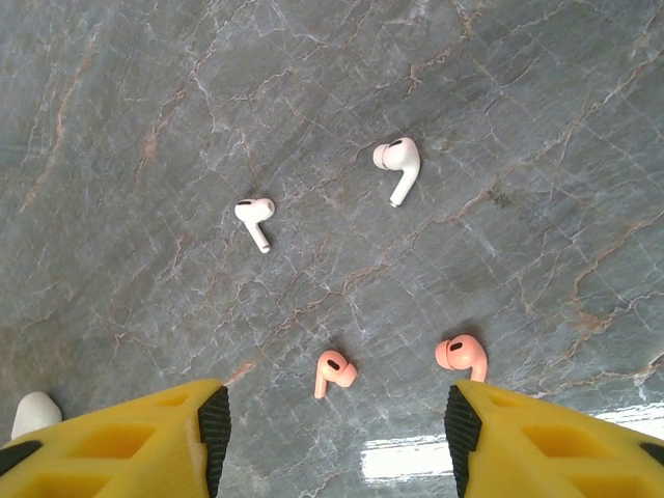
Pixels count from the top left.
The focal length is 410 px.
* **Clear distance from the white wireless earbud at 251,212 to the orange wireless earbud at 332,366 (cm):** 6.6 centimeters
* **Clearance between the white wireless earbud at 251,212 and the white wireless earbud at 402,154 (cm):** 6.7 centimeters
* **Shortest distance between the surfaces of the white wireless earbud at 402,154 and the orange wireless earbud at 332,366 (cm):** 8.4 centimeters
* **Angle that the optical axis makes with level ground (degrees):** 62 degrees
